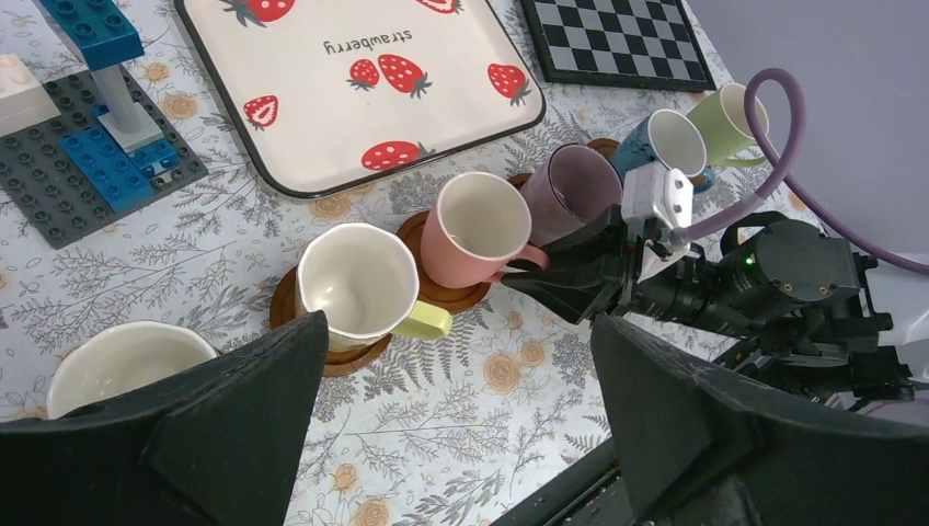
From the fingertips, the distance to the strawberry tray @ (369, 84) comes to 439 millimetres.
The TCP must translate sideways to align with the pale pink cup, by 14 millimetres right.
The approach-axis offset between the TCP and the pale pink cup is 234 millimetres.
